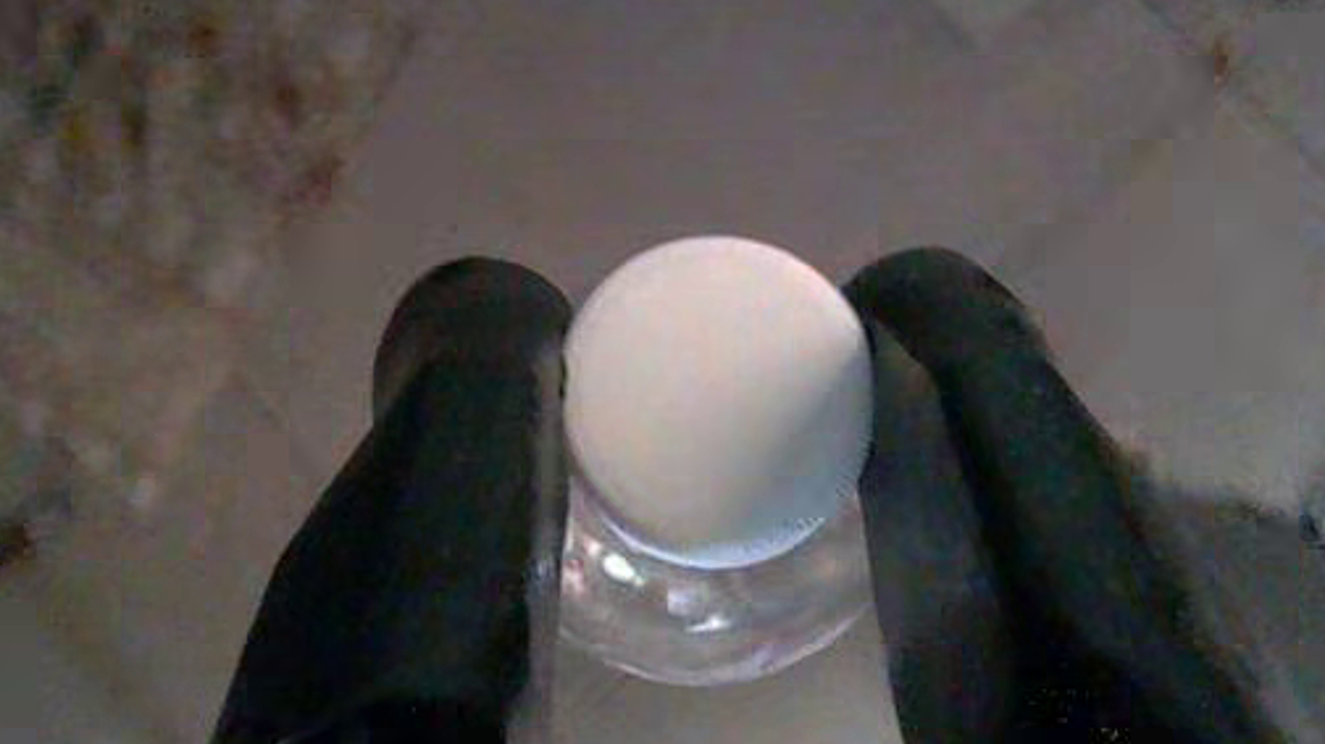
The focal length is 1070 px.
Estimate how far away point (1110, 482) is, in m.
0.064
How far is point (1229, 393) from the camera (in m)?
0.602
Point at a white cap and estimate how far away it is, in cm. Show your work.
Position in the image: (716, 356)
Endpoints: (719, 237), (719, 566)
Apparent span = 566 - 237 = 329 px
Real span: about 2.7 cm
Depth = focal length * real span / apparent span = 1070 * 2.7 / 329 = 8.8 cm
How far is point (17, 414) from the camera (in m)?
0.732
